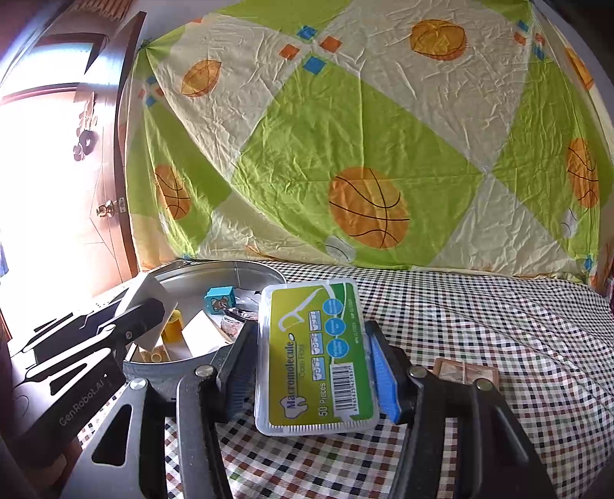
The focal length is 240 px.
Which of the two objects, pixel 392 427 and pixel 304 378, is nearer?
pixel 304 378

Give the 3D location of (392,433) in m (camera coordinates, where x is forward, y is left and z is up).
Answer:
(0.145, -0.066, -0.136)

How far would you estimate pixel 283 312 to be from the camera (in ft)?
0.370

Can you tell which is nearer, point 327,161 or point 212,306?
point 212,306

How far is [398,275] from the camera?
17.51 inches

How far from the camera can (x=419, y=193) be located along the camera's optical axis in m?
0.384

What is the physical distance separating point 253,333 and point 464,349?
9.95 inches

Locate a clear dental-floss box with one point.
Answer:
(313, 357)

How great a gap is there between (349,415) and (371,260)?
419 mm

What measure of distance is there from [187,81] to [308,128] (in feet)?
1.282

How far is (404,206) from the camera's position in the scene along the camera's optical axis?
0.402 meters

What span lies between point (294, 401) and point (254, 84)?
1.815 feet

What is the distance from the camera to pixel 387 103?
1.117 ft

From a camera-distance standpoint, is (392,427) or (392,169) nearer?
(392,427)

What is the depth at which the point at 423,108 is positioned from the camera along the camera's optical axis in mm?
321

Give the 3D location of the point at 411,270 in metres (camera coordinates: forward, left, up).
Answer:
(0.453, -0.210, -0.013)

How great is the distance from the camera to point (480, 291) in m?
0.343

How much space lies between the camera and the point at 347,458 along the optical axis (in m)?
0.129
